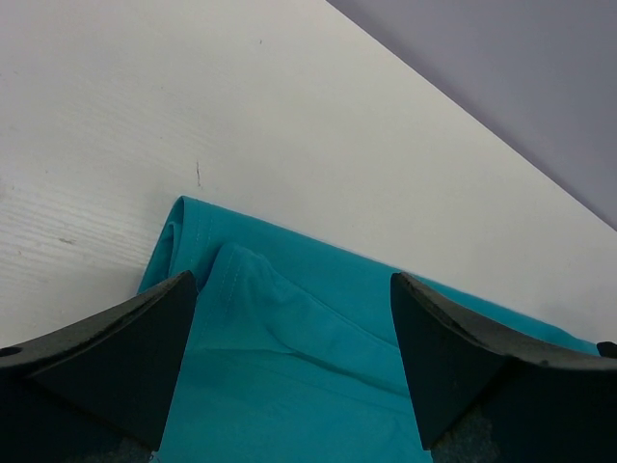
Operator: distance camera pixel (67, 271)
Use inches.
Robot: Somewhere near 8.5in.
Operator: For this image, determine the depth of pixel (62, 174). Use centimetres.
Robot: 21.9cm or so.
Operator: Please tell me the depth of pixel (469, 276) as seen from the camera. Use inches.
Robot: Maybe 15.2in.
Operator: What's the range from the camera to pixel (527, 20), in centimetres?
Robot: It's roughly 29.8cm from the lens.
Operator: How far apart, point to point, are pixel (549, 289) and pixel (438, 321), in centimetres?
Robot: They're about 45.0cm apart.
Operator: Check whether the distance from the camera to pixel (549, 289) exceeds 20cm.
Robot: Yes.
